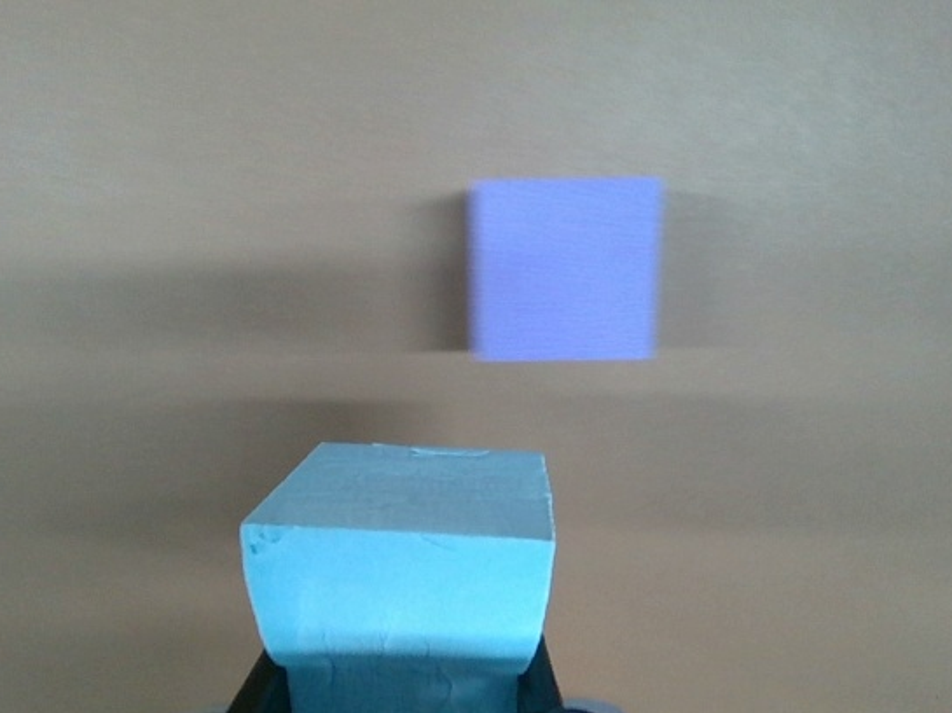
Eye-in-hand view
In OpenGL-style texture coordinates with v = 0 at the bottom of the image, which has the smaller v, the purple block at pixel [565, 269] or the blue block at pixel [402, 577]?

the blue block

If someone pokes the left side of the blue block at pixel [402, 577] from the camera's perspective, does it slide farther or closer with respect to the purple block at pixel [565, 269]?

closer

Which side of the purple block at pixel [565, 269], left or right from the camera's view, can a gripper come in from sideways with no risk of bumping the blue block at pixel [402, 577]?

right

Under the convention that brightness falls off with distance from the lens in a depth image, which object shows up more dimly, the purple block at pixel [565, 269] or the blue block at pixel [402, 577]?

the purple block

